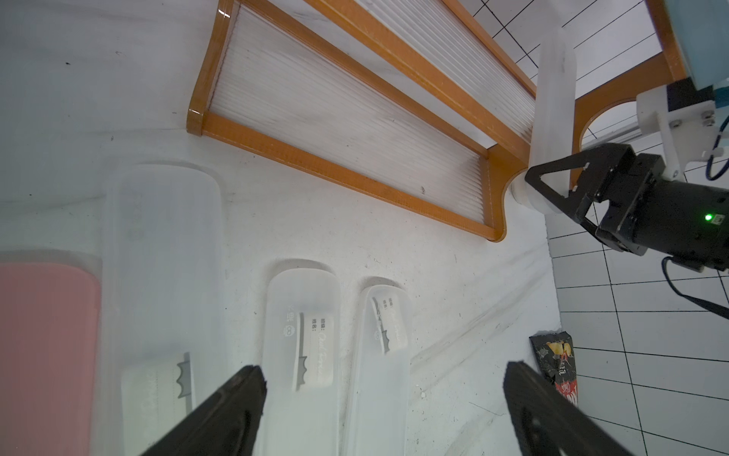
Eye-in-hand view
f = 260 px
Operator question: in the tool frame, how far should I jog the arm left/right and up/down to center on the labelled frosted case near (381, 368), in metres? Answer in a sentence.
The alignment correction needed for the labelled frosted case near (381, 368) in the gripper frame is 0.007 metres to the right and 0.184 metres down.
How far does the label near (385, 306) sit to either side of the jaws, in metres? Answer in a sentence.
Seen from the wrist camera, the label near (385, 306) is offset from the fingertips by 0.014 metres to the right.
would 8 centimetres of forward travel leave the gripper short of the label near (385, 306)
yes
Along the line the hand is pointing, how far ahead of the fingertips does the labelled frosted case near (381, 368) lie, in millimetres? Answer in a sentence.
Projected onto the approach axis, the distance from the fingertips to the labelled frosted case near (381, 368) comes to 137 millimetres.
